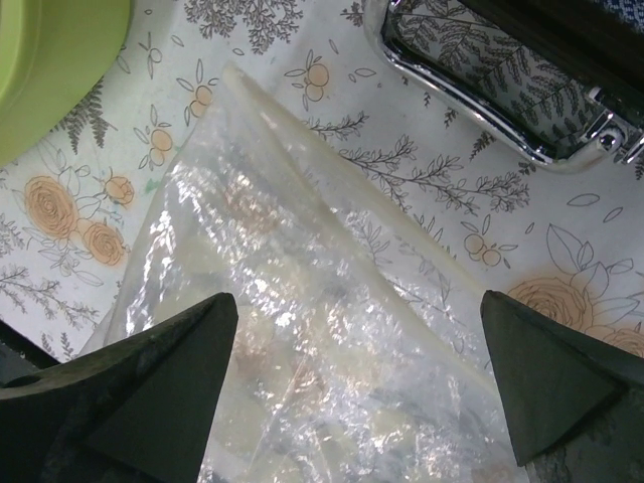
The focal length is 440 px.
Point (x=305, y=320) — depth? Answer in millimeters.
Roughly 243mm.
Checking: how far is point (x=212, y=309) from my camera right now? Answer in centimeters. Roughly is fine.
Roughly 13cm.
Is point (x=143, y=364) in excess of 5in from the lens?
No.
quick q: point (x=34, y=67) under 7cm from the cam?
No.
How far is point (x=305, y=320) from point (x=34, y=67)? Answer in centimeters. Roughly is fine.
Roughly 16cm.
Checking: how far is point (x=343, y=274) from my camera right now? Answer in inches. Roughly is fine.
Roughly 9in.
